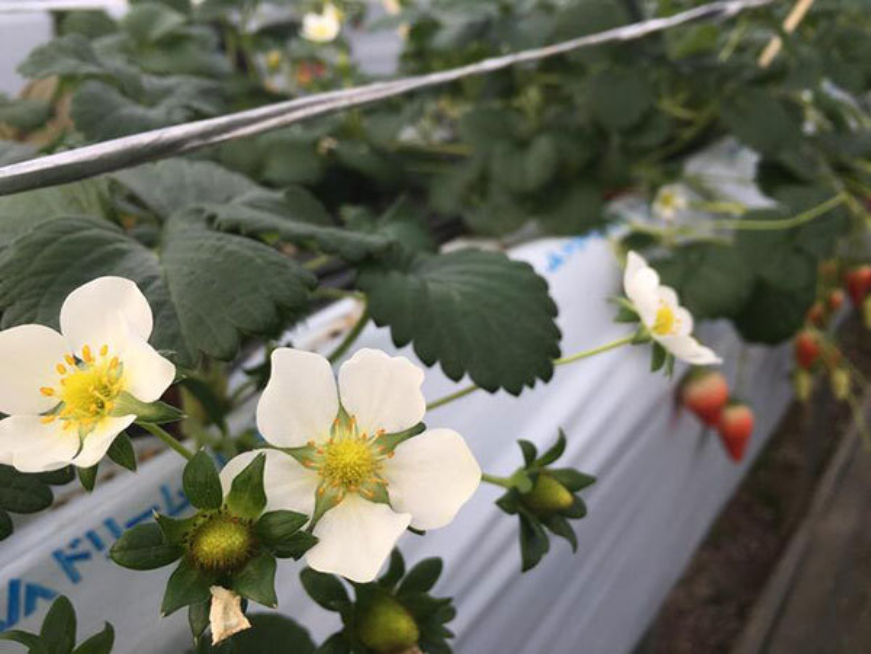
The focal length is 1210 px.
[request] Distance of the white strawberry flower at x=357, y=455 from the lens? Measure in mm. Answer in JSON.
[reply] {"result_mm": 171}
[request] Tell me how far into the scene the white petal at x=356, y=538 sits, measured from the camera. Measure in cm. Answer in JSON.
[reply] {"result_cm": 17}
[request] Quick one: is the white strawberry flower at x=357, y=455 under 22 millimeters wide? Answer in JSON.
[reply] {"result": false}
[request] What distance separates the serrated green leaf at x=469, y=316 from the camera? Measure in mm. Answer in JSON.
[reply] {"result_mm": 215}
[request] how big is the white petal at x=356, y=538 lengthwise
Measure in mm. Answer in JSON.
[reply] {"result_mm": 15}
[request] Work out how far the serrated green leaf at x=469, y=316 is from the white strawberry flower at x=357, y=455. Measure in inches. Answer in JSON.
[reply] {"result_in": 2}
